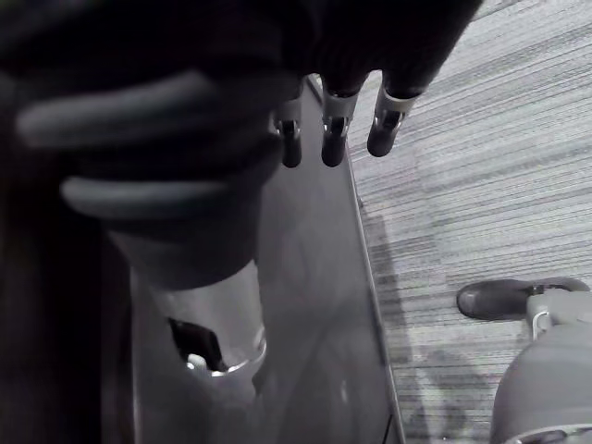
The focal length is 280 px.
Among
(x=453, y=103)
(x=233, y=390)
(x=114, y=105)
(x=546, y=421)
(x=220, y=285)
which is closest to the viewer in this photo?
(x=114, y=105)

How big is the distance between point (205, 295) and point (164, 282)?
0.54 inches

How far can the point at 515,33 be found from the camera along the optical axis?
0.612 meters

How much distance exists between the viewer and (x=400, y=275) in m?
0.627

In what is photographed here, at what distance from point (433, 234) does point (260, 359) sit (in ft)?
1.944

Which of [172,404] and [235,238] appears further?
[172,404]

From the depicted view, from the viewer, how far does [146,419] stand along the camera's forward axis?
0.103 metres

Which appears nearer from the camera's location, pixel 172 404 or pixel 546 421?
pixel 172 404

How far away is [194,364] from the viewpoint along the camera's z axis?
11.6 centimetres

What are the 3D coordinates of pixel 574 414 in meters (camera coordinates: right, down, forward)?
(0.169, 0.107, 0.157)

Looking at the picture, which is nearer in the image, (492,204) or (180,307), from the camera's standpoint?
(180,307)

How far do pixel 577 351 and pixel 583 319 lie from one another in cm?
14.1

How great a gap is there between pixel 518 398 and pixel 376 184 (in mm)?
556

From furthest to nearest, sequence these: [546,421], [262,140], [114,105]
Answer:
1. [546,421]
2. [262,140]
3. [114,105]

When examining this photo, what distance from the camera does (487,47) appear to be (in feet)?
2.076

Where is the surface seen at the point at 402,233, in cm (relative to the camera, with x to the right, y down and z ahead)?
(26.4, 0.2, 64.3)

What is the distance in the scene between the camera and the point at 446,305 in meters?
0.579

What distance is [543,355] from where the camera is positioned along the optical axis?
0.207m

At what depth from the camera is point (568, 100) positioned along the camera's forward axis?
0.549 m

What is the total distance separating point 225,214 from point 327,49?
0.045 meters

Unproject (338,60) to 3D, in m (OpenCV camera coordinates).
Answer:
(0.012, -0.043, 0.069)

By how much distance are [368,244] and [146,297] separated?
618mm

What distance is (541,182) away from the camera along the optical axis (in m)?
0.546
